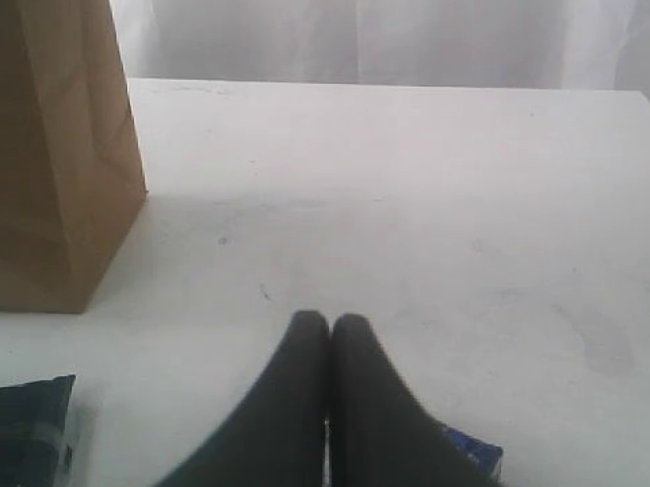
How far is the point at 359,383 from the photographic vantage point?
9.3 centimetres

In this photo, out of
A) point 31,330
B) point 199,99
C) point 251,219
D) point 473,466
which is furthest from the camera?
point 199,99

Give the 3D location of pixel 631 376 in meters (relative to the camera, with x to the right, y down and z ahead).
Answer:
(0.159, 0.068, 0.355)

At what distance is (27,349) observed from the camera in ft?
1.28

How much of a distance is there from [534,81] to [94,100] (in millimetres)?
513

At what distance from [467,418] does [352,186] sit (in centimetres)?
24.2

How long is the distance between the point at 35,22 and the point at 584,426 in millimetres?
332

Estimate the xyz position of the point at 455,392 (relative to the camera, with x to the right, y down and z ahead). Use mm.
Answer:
(67, 76, 351)

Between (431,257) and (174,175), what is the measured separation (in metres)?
0.24

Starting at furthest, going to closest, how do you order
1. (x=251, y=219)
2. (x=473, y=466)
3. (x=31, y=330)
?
1. (x=251, y=219)
2. (x=31, y=330)
3. (x=473, y=466)

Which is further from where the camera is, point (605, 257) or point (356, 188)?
point (356, 188)

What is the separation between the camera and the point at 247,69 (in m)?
0.78

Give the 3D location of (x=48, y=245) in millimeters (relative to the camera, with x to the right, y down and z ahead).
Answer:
(-158, 1, 387)

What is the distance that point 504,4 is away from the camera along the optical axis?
2.295 ft

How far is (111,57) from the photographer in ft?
1.41

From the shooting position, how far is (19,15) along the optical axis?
0.31 metres

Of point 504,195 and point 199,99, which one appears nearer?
point 504,195

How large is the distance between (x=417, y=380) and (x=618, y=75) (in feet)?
1.71

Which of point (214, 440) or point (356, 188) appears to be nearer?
point (214, 440)

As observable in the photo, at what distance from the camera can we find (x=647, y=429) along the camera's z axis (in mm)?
327

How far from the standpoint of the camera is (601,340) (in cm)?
37.7

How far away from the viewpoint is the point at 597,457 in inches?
12.42

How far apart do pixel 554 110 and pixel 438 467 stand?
0.62 meters
